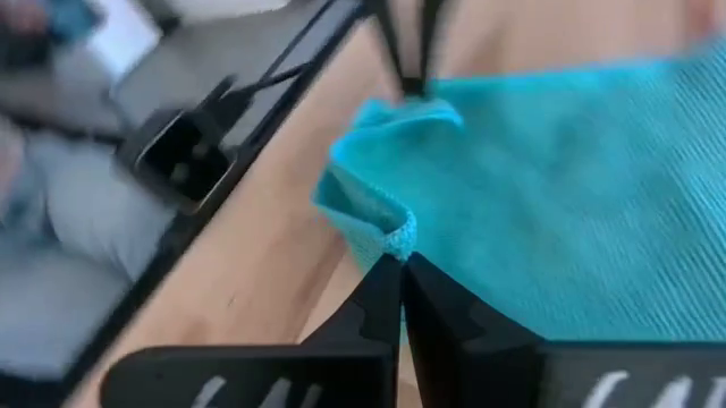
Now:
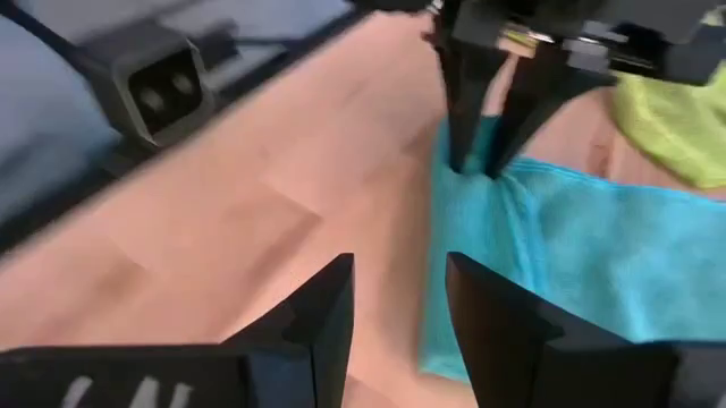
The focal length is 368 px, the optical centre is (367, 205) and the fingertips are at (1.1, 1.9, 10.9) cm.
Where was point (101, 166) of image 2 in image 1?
[170, 244]
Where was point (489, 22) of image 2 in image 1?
out of view
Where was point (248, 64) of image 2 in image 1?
[269, 106]
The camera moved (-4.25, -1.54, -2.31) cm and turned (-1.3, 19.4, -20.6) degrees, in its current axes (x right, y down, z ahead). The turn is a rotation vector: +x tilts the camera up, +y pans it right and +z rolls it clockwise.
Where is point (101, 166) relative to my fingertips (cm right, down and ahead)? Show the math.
In image 1: (170, 244)
Lens distortion: small
With the camera's turn undone = (170, 244) rotated by (1.3, -19.4, 20.6) degrees = (-33, 126)
Disparity in x = -33 − 101 = -134 px
Pixels from centre = -33 − 367 = -400 px
Depth = (focal length × move right − pixels from centre × move ahead) ÷ disparity = (368 × (-4.25) − (-400) × (-2.31)) ÷ (-134) = (-1564 − 924) ÷ (-134) = -2488 ÷ (-134) = 18.6 cm
Right of the camera = (x − centre x) × depth ÷ focal length = (101 − 367) × 18.6 ÷ 368 = -13.4 cm
Down from the camera = (y − centre y) × depth ÷ focal length = (166 − 205) × 18.6 ÷ 368 = -2.0 cm
From the fingertips = (right, down, depth) − fingertips = (-13.4, -2.0, 18.6) − (1.1, 1.9, 10.9) = (-14.5, -3.9, 7.7) cm
If I closed now, would that point be between the fingertips? no
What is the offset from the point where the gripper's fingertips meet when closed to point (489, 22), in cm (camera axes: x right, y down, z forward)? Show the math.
In image 1: out of view, so can't triangulate
Estimated depth ≈ 13.1 cm
Right of the camera = (x − centre x) × depth ÷ focal length = (489 − 367) × 13.1 ÷ 368 = 4.3 cm
Down from the camera = (y − centre y) × depth ÷ focal length = (22 − 205) × 13.1 ÷ 368 = -6.5 cm
From the fingertips = (right, down, depth) − fingertips = (4.3, -6.5, 13.1) − (1.1, 1.9, 10.9) = (3.2, -8.4, 2.2) cm
If I closed now, would that point be between the fingertips? no
